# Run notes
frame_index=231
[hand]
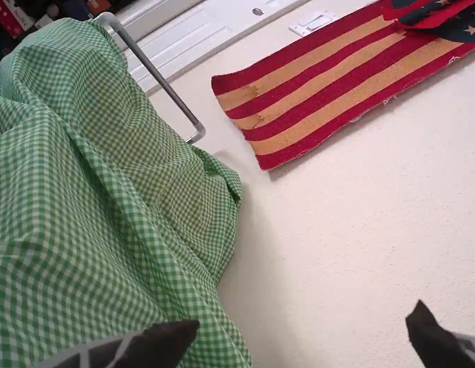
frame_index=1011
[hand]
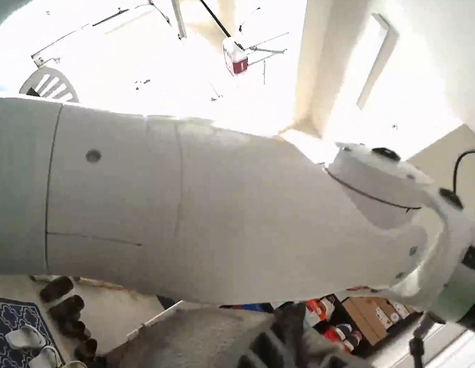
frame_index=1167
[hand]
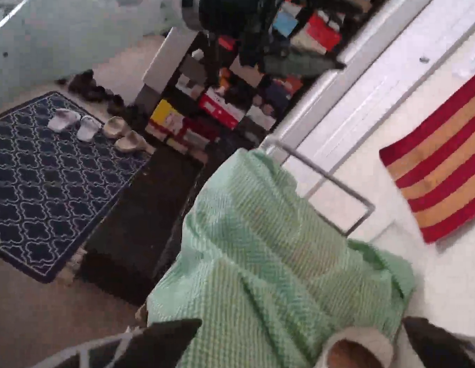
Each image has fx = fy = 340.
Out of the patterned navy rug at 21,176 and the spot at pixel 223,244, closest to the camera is the spot at pixel 223,244.
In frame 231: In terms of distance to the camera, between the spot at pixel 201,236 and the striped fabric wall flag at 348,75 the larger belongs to the striped fabric wall flag at 348,75.
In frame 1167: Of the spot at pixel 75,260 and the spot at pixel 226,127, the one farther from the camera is the spot at pixel 226,127.
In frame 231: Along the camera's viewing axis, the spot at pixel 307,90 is 72.9 centimeters out.
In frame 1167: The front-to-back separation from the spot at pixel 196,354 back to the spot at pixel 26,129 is 150.3 centimeters.
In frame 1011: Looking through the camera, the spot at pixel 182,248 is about 15.6 centimeters away.
